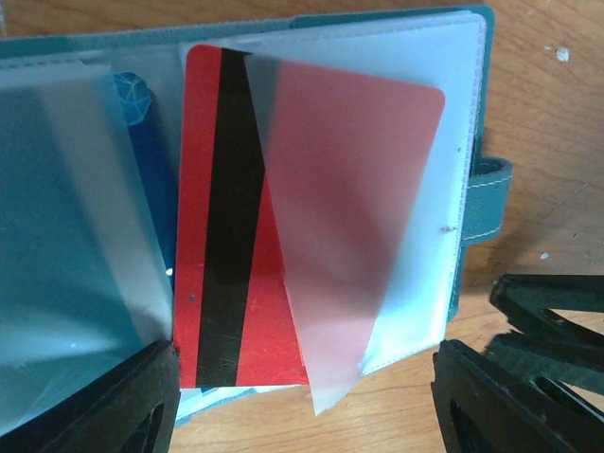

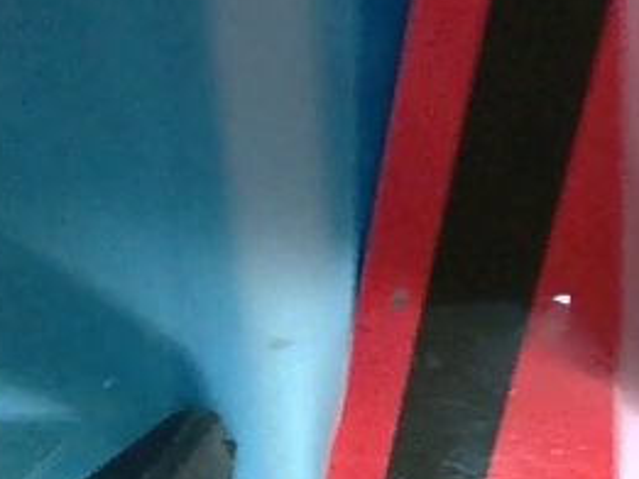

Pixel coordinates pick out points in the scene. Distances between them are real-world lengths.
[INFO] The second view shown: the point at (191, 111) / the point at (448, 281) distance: 2.9 cm
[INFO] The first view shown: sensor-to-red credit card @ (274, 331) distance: 9.1 cm
